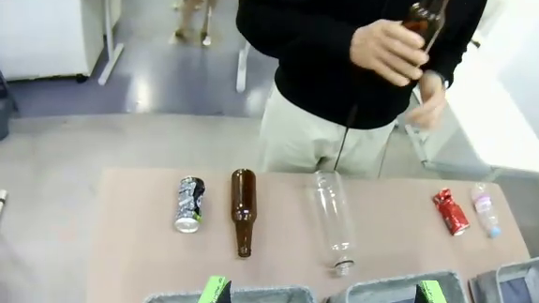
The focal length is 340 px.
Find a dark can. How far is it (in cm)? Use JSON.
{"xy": [188, 217], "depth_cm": 63.3}
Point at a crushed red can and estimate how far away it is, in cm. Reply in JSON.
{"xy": [455, 219], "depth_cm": 84.3}
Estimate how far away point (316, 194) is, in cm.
80.6
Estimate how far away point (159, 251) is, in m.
0.626
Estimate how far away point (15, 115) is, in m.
1.645
